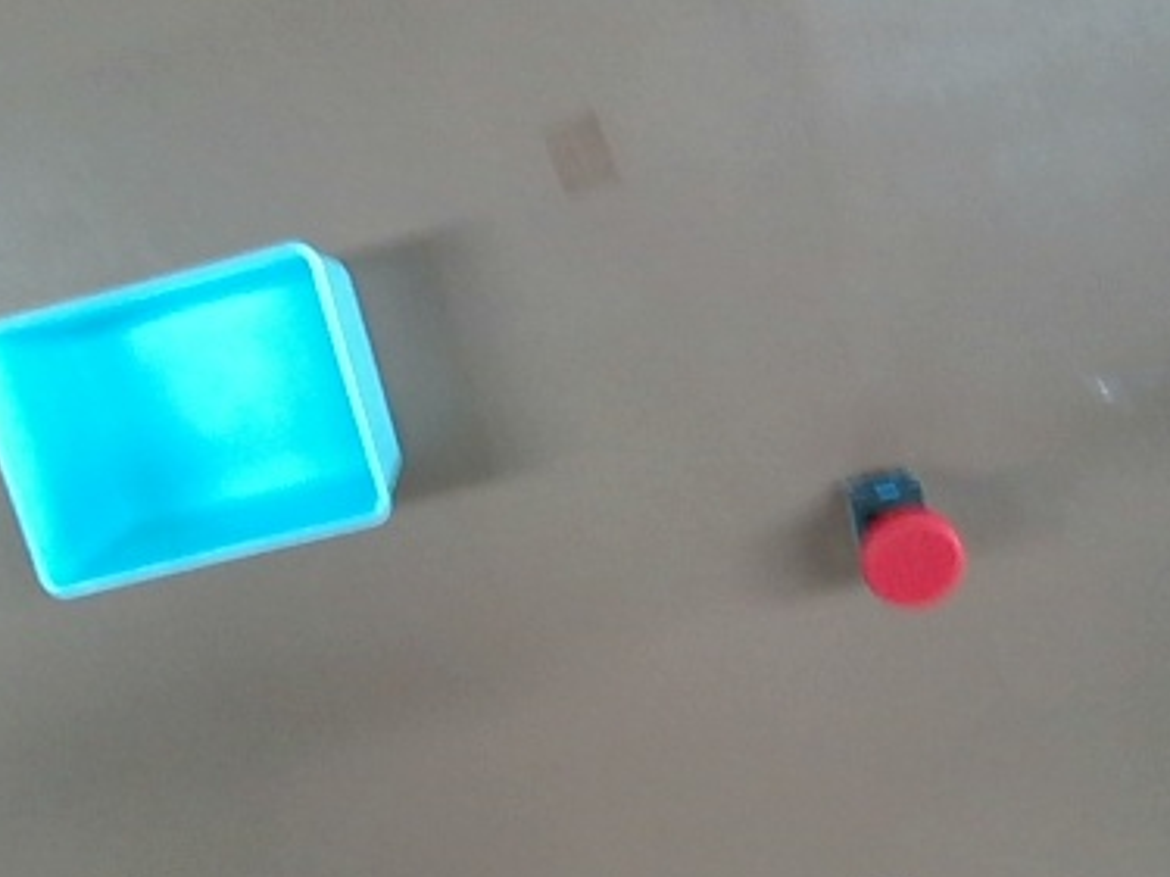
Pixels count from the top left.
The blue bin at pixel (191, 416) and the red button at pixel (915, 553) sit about 12.3 in from each other.
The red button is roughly 1.5 in across.
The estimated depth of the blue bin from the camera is 21.0 in.
